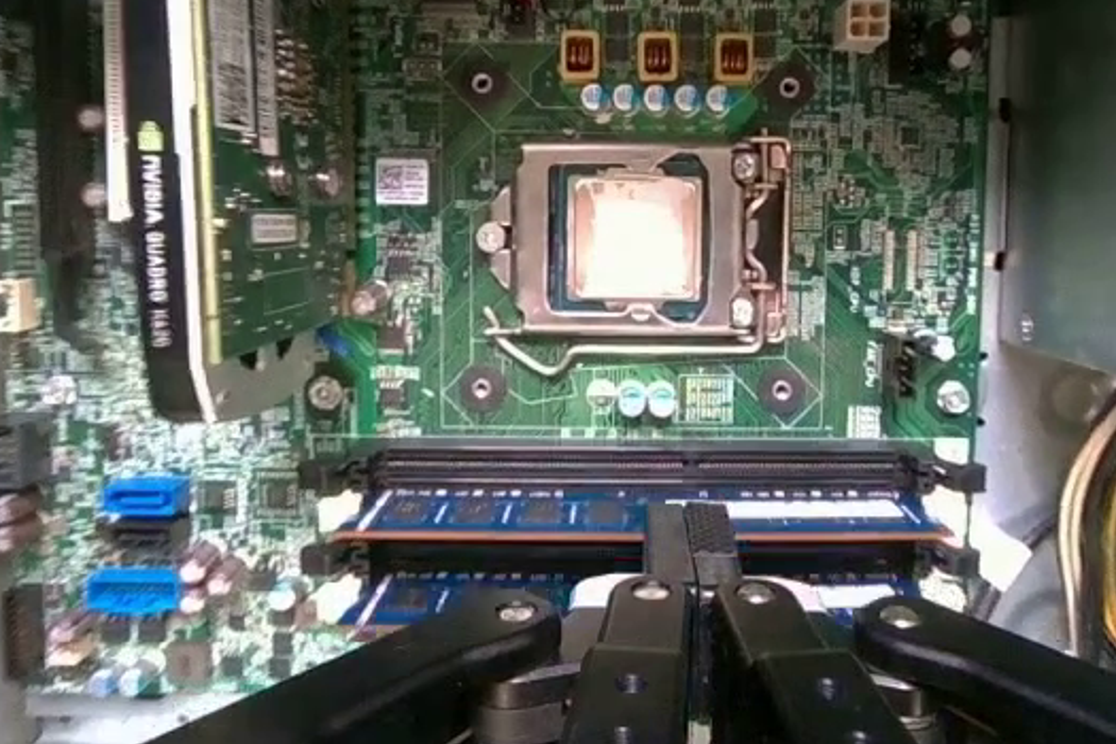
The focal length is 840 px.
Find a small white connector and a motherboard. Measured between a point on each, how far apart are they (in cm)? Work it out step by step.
Small white connector: pixel (866, 13), depth: about 19.3 cm
Motherboard: pixel (526, 103), depth: about 20.5 cm
Gap in the image plane: about 8.2 cm
Depth gap = 20.5 - 19.3 = 1.2 cm
Distance = sqrt(gap in the image plane^2 + depth gap^2) = sqrt(8.2^2 + 1.2^2) = 8.3 cm
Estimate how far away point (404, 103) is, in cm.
20.5
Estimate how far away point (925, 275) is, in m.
0.209
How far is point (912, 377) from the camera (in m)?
0.203
